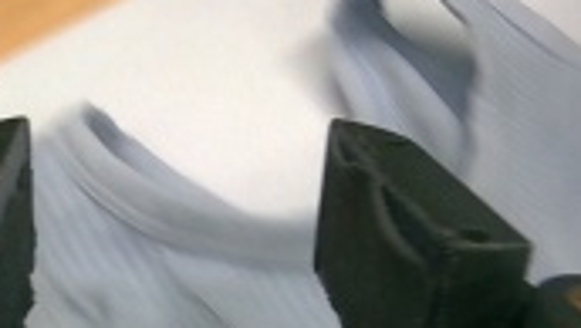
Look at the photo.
Query: Length of the straight line joining the point at [8, 285] and the point at [244, 262] in inches? Answer in JSON.
Result: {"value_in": 6.3}
Query: Find the distance between the point at [45, 160] and the camera. Report lengths in inches. Answer in JSON.
Result: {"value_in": 10.1}
Query: Estimate how far from the lens the point at [434, 79] is. Report lengths in inches. Answer in JSON.
Result: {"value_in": 11.6}
Query: Which is more close to camera, the point at [244, 262] or the point at [8, 285]? Answer in JSON.
Result: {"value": "point at [8, 285]"}
